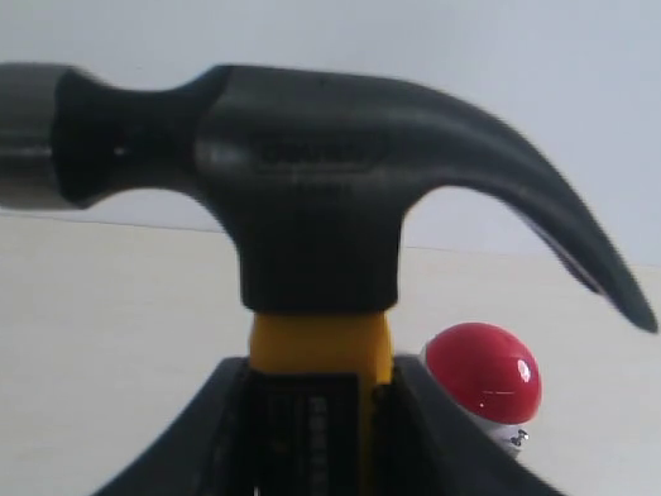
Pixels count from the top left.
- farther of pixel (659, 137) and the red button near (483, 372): Pixel (659, 137).
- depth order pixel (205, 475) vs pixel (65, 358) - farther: Pixel (65, 358).
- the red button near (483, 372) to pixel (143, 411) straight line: 9.7 in.
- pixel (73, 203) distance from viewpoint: 3.6 in.
